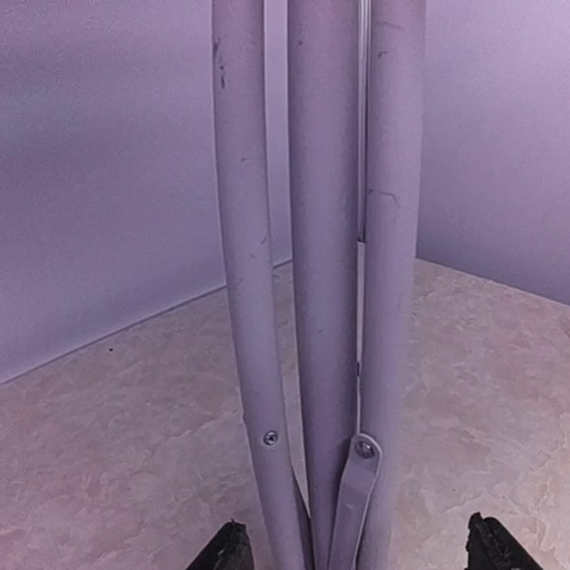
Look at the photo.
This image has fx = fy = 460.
how far do I still have to push forward to be even with the pole seen at (256, 377)
Roughly is fine.
2 centimetres
aim check on the pole seen at (256, 377), tolerance 2 centimetres
Return a boolean.
False
